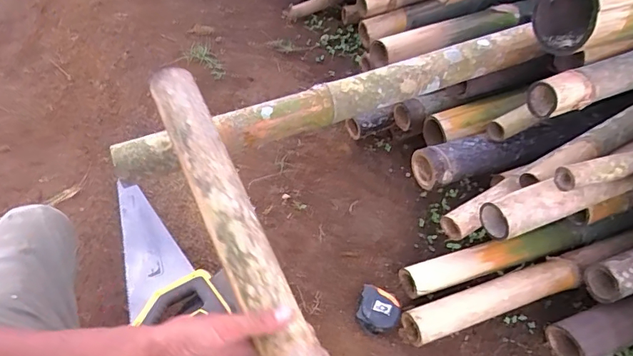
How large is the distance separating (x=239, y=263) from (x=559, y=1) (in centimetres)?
55.9

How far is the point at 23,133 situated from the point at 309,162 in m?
0.717

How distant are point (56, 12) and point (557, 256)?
1498 mm

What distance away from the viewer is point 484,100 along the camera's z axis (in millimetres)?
944

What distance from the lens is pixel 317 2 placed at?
1383 mm

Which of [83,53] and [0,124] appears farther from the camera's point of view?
[83,53]

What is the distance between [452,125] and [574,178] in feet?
1.034

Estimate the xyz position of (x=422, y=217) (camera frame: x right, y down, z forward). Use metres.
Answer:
(0.218, 0.081, 0.965)

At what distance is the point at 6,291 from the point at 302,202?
541 millimetres

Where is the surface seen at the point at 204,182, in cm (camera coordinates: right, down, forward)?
(-12.4, 0.5, 50.3)

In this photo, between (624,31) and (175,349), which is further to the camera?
(624,31)

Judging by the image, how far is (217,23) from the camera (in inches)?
52.81

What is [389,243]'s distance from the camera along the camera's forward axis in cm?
92.1

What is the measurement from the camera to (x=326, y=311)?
2.645 ft

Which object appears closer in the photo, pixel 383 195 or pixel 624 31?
pixel 624 31

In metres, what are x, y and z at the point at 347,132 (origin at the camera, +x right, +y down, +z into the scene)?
(0.070, -0.103, 1.054)

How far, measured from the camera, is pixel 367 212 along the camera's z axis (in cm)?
96.3

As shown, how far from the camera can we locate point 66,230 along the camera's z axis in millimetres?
716

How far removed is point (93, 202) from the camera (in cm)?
97.9

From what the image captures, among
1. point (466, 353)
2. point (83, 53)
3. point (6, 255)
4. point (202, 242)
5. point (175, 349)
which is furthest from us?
point (83, 53)

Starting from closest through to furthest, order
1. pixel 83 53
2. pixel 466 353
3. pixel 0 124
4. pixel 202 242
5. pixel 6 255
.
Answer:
pixel 6 255, pixel 466 353, pixel 202 242, pixel 0 124, pixel 83 53

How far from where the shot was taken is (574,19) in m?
0.693

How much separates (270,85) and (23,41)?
787 millimetres
